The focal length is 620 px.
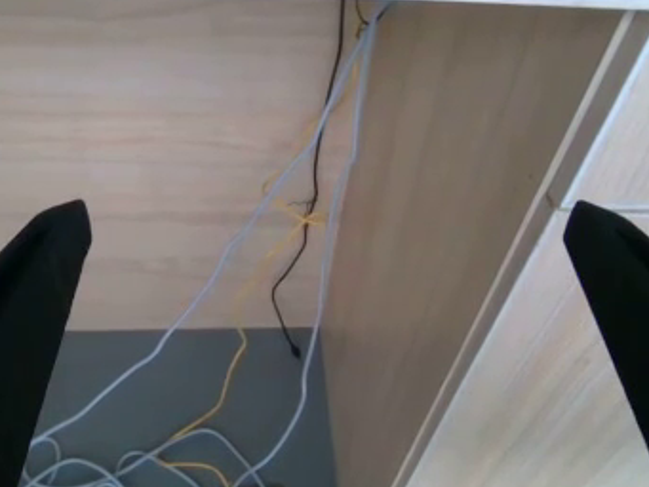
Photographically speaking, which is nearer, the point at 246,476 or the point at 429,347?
the point at 429,347

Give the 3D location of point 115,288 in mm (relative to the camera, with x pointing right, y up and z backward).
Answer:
(-410, -91, -1220)

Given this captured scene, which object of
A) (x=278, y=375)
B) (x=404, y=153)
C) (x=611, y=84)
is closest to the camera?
(x=611, y=84)

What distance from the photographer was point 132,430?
1183 mm

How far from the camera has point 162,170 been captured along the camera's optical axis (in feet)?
3.363

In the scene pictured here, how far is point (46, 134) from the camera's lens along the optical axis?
37.68 inches

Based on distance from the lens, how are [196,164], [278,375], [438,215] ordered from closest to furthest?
[438,215]
[196,164]
[278,375]

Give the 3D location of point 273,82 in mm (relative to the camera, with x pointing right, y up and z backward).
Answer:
(-75, 235, -929)

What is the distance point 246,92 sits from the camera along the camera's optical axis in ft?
3.071

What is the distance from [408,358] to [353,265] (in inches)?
11.47

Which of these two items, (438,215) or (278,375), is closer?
(438,215)

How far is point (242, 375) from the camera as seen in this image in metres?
1.273

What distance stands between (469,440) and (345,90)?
51.1cm

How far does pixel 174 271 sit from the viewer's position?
3.928 ft

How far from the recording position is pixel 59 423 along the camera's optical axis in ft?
3.866

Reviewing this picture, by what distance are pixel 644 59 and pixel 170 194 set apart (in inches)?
32.65

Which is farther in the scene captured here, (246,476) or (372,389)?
(246,476)

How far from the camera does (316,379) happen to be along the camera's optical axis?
1283mm

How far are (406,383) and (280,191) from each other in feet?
1.446

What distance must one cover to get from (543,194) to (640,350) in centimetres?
36.3

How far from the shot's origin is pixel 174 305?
1273mm

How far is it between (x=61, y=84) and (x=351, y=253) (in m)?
0.510

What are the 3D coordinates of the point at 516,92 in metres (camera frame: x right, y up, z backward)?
(0.146, 0.114, -0.487)
